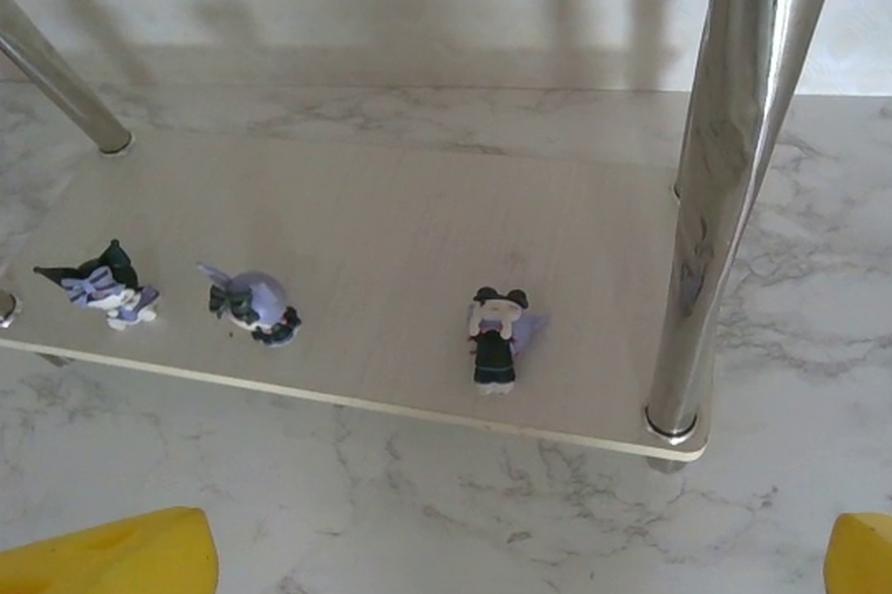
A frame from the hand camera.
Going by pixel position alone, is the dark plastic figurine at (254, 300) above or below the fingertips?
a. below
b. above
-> b.
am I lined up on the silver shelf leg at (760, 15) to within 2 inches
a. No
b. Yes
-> a.
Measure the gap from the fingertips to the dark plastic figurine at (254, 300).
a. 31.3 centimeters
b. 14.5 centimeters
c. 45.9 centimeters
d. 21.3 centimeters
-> a.
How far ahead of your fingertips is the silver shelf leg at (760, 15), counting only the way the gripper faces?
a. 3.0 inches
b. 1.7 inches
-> a.
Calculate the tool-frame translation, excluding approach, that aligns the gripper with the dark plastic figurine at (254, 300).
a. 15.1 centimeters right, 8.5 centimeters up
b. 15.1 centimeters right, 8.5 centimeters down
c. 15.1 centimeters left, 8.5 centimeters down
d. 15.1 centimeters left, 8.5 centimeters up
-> c.
